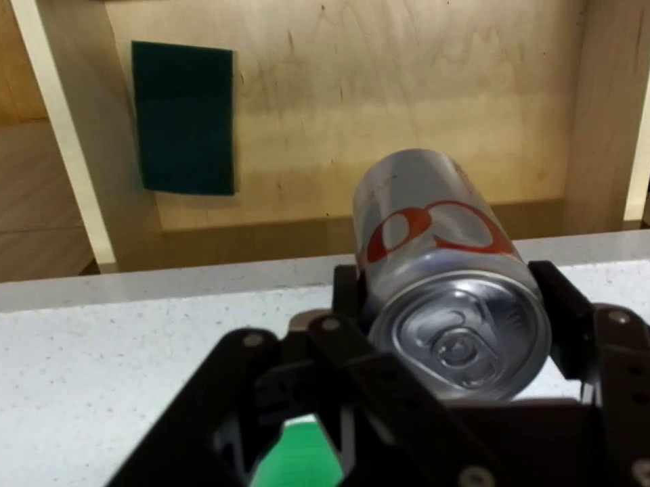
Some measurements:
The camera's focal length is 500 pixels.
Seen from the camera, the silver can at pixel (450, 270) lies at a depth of 5.5 in.
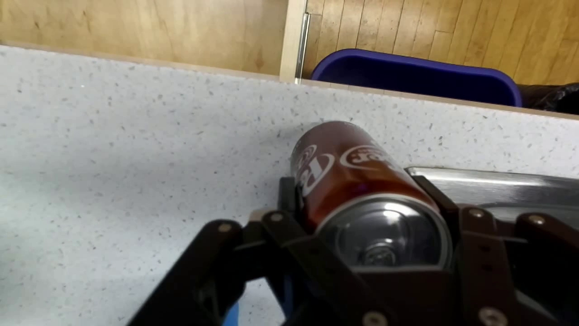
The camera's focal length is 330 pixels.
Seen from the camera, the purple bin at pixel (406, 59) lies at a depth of 23.5 in.
